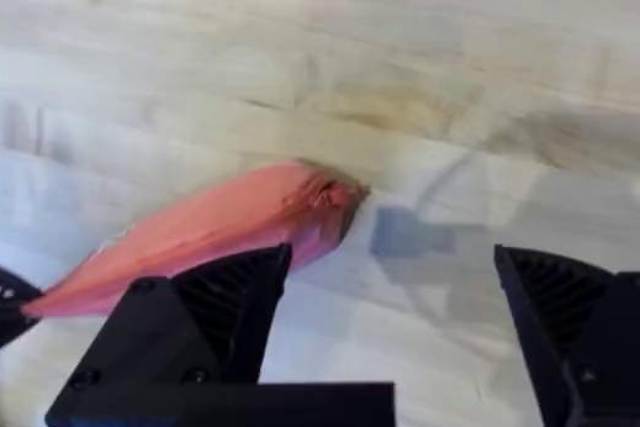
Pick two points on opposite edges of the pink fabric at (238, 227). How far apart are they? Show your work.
Physical size ≈ 20.3 cm
Endpoints: (79, 266), (363, 197)
Apparent size = √((363 − 79)² + (266 − 197)²) = 292 px
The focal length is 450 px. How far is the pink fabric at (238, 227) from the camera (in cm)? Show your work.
Depth = focal length × physical size / apparent size = 450 × 20.3 / 292 = 31.3 cm
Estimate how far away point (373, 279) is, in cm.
35.7
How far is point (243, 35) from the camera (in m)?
0.360
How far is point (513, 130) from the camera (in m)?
0.323
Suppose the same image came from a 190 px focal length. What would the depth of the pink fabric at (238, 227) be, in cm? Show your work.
Depth = focal length × physical size / apparent size = 190 × 20.3 / 292 = 13.2 cm
